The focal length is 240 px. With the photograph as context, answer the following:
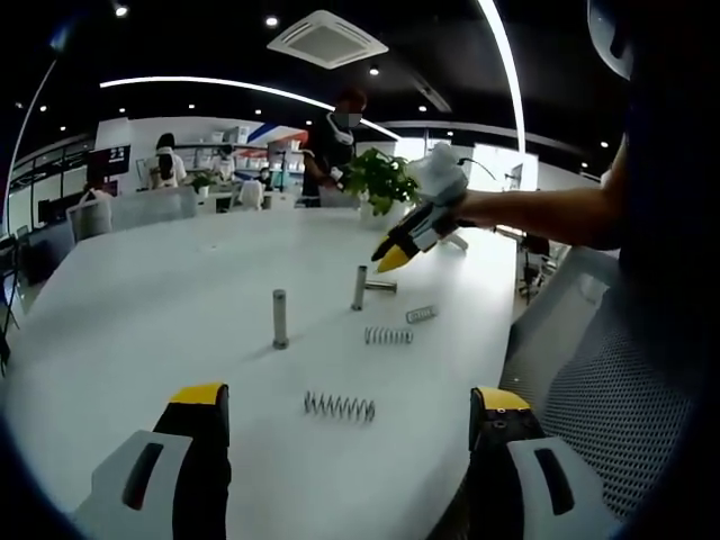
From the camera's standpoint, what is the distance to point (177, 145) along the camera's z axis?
3.222 meters

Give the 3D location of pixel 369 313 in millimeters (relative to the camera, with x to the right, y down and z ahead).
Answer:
(17, 46, 305)

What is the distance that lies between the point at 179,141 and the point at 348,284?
5344 mm

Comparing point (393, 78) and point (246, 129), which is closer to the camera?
point (393, 78)

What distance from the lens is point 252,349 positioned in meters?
0.209

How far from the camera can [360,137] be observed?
5.330m

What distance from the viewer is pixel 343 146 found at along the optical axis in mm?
1407

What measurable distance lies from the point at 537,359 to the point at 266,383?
0.291 m

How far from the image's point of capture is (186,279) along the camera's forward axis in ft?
1.059

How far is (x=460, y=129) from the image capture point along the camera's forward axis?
423.2 cm

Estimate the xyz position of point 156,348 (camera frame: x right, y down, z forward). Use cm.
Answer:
(-20.2, 7.1, 17.1)

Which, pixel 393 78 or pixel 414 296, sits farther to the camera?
pixel 393 78

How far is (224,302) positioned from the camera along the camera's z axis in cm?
28.1

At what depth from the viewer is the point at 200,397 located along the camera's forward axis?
0.243 ft

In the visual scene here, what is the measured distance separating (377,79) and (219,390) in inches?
179.32

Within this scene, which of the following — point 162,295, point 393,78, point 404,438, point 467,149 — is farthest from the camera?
point 467,149

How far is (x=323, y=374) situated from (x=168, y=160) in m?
2.811

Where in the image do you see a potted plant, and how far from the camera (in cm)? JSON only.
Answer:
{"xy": [377, 181], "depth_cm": 82.8}
